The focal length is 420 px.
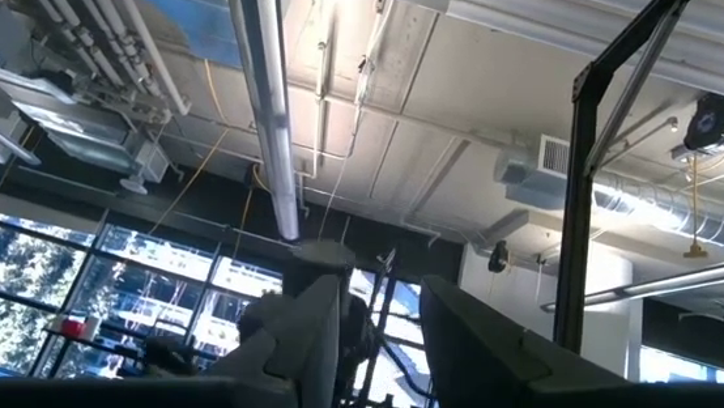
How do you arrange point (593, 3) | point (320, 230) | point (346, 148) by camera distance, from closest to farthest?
point (593, 3), point (346, 148), point (320, 230)

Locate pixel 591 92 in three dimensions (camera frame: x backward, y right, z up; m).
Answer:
(-0.810, 0.430, 0.209)

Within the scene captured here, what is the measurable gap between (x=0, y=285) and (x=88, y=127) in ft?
5.282

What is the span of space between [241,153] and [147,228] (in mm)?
1142

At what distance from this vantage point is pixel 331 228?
397.9cm

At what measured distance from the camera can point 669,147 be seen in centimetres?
244.0

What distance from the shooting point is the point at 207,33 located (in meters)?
2.249

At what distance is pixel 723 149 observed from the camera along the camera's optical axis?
6.748ft

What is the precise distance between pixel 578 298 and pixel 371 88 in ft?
6.920

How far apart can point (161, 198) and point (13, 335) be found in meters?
1.616

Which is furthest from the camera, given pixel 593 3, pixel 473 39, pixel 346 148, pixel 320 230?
pixel 320 230

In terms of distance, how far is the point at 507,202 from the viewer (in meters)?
3.257

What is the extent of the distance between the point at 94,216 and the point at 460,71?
3.391m

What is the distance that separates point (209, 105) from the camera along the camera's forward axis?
3.078m

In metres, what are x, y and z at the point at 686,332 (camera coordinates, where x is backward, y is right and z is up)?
(-3.868, 2.958, -1.174)

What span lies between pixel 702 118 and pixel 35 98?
432.9 cm

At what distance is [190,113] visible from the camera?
3.213m

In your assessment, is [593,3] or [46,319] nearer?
[593,3]

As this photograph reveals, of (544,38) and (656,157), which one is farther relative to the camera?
(656,157)

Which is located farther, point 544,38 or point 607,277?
point 607,277

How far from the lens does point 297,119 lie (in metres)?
2.977

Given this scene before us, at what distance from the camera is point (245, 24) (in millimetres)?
1715

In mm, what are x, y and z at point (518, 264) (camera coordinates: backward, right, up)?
(-3978, 1458, -570)
